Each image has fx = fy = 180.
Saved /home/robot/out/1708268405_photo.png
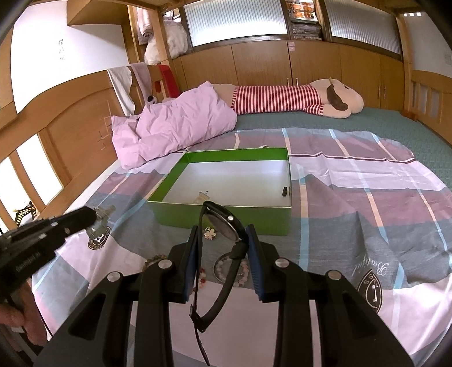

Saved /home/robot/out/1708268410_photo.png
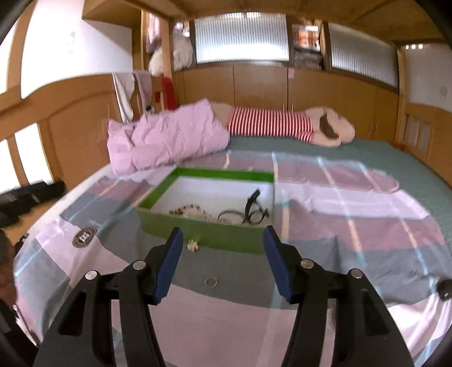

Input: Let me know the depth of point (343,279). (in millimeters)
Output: 61 mm
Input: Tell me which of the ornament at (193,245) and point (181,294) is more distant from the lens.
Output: the ornament at (193,245)
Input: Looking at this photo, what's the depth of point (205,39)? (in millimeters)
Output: 1030 mm
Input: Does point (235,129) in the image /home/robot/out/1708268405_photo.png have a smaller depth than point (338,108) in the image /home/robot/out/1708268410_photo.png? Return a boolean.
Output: true
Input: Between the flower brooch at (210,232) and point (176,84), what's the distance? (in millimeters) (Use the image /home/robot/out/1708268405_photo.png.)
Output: 1184 mm
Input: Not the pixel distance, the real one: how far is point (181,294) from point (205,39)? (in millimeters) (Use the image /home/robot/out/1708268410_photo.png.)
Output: 1515 mm
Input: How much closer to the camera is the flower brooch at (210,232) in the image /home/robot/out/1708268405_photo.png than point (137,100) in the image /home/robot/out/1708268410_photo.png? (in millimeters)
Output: 507 mm
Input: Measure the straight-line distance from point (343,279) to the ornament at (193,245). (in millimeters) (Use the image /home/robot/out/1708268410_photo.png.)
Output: 298 mm
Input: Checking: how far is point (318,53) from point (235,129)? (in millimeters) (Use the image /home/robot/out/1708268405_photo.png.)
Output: 855 mm
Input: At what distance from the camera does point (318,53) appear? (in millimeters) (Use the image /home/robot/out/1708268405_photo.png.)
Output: 834 mm
